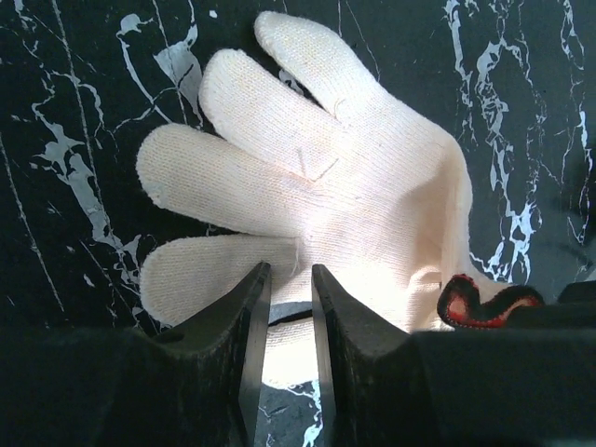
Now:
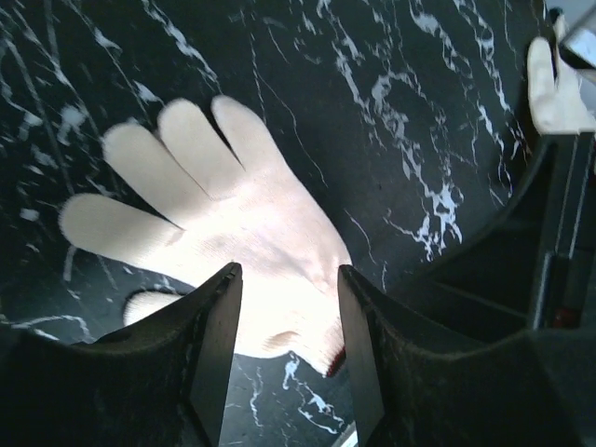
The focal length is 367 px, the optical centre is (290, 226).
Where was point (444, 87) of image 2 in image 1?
[553, 75]
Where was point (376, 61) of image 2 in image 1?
[490, 17]
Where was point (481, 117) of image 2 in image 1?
[580, 125]
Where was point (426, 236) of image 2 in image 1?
[495, 266]
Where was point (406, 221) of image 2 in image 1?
[480, 244]
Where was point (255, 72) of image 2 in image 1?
out of view
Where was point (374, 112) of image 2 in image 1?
[475, 90]
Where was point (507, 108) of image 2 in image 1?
out of view
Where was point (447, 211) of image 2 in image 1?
[522, 238]
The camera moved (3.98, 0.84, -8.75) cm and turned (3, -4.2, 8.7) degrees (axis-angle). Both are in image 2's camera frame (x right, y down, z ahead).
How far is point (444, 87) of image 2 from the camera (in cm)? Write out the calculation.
In image 1: (553, 75)
Lens distortion: small
With the camera's turn undone = (553, 75) rotated by (-3, 4.2, -8.7) degrees = (563, 49)
Disparity in x = 563 - 444 = 119 px
Pixels from centre = 563 - 290 = 273 px
Depth = (focal length * move right - pixels from centre * move ahead) / disparity = (367 * 3.98 - 273 * (-8.75)) / 119 = (1460.66 - (-2388.75)) / 119 = 3849.41 / 119 = 32.3 cm
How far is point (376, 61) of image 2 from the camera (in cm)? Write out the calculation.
In image 1: (490, 17)
Lens distortion: small
With the camera's turn undone = (490, 17) rotated by (-3, 4.2, -8.7) degrees = (486, 4)
Disparity in x = 486 - 376 = 110 px
Pixels from centre = 486 - 290 = 196 px
Depth = (focal length * move right - pixels from centre * move ahead) / disparity = (367 * 3.98 - 196 * (-8.75)) / 110 = (1460.66 - (-1715)) / 110 = 3175.66 / 110 = 28.9 cm
